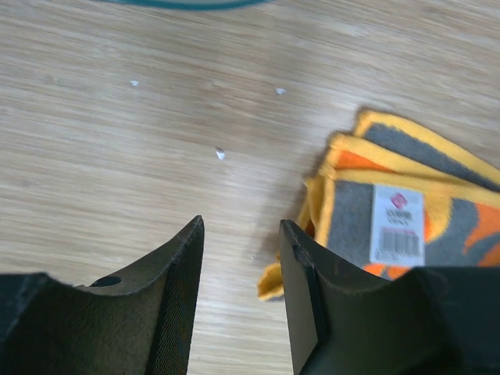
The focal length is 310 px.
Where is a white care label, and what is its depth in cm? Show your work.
Location: (396, 244)
Endpoints: (396, 264), (400, 189)
Apparent size = √((400 - 396)² + (264 - 189)²) = 75 px
True size ≈ 4.7 cm
Depth = focal length × true size / apparent size = 310 × 4.7 / 75 = 19.4 cm
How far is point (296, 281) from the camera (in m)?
0.10
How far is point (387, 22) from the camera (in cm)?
16.2
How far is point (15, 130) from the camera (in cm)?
17.9
